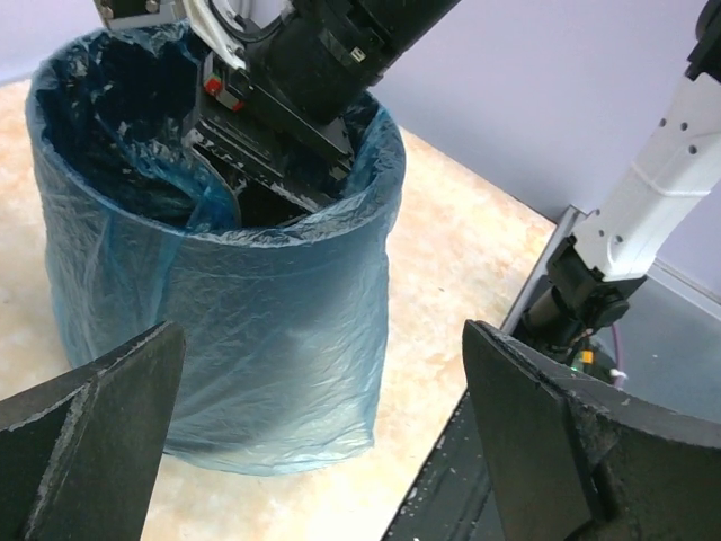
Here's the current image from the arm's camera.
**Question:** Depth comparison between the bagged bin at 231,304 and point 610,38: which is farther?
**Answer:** Farther: point 610,38

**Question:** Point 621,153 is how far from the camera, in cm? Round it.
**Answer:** Depth: 77 centimetres.

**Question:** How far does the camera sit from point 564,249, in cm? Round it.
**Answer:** The camera is 54 centimetres from point 564,249.

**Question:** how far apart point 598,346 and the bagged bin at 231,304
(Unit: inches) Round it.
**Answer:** Best guess: 22 inches.

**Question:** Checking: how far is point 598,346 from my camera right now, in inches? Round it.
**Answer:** 26 inches, roughly.

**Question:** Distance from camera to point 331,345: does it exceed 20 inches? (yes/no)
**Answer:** no

